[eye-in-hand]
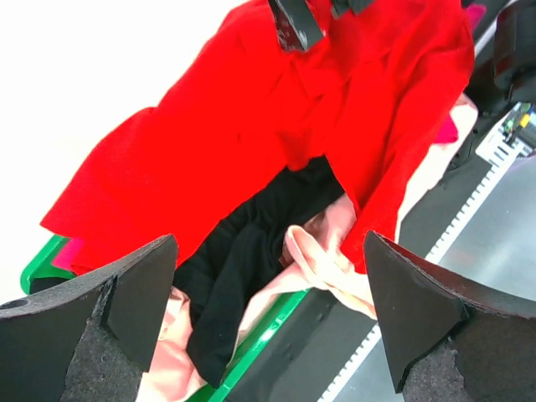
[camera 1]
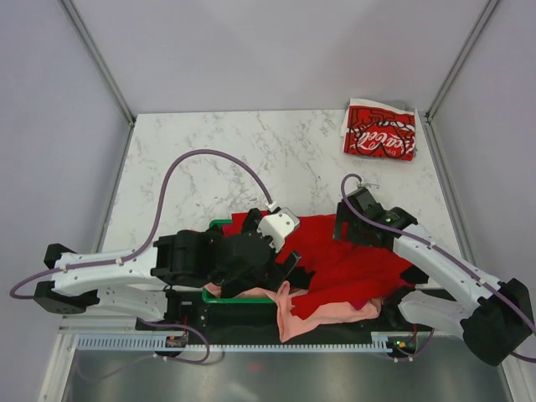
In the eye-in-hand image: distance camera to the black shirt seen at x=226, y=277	34.7 centimeters
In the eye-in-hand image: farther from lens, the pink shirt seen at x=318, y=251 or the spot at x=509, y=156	The spot at x=509, y=156
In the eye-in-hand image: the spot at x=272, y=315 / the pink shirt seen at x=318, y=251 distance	8.7 centimeters
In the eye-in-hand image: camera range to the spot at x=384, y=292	12.3 centimeters
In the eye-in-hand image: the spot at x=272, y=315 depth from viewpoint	34.3 centimeters
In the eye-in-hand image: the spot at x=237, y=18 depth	34.9 centimeters
